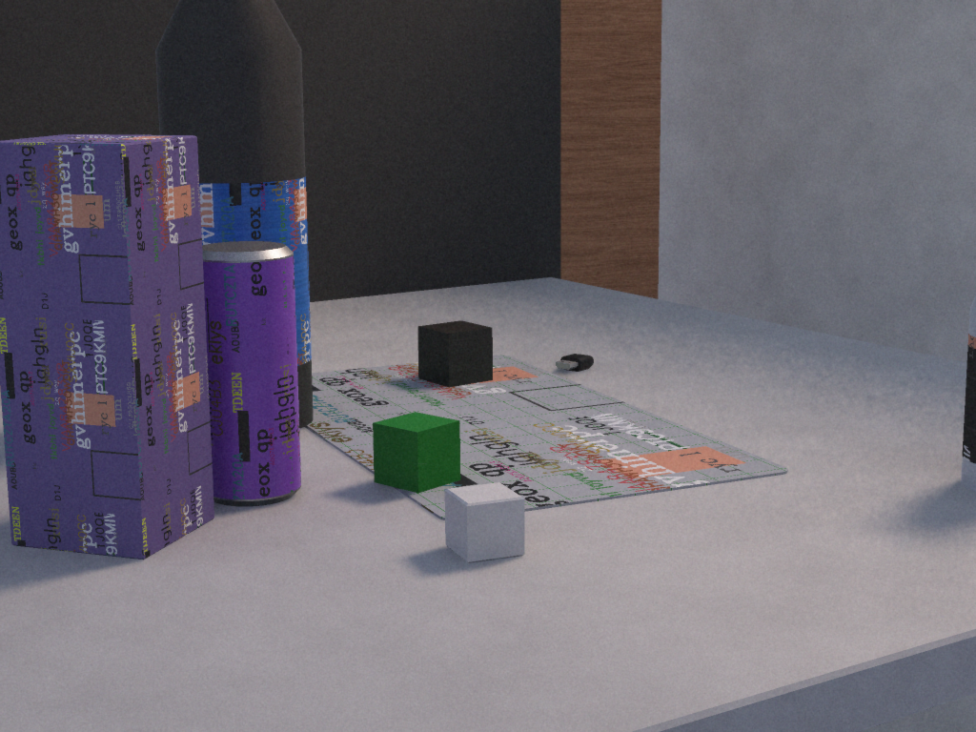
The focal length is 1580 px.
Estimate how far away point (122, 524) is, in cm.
74.0
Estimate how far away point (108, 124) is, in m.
1.35
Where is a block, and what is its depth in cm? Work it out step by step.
Position in the image: (455, 353)
Edge pixels: (418, 353), (492, 353)
Size in pixels = 492 - 418 = 74 px
Physical size ≈ 5.2 cm
Distance from the camera = focal length × physical size / size in pixels = 1580 × 5.2 / 74 = 111.0 cm
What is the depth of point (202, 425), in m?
0.79
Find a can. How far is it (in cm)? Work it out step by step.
Position in the image: (252, 372)
Edge pixels: (247, 241), (259, 505)
Size in pixels = √((259 - 247)² + (505 - 241)²) = 264 px
Physical size ≈ 13.7 cm
Distance from the camera = focal length × physical size / size in pixels = 1580 × 13.7 / 264 = 82.0 cm
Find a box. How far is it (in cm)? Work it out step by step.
Position in the image: (104, 343)
Edge pixels: (93, 135), (112, 556)
Size in pixels = √((112 - 93)² + (556 - 135)²) = 421 px
Physical size ≈ 19.7 cm
Distance from the camera = focal length × physical size / size in pixels = 1580 × 19.7 / 421 = 73.9 cm
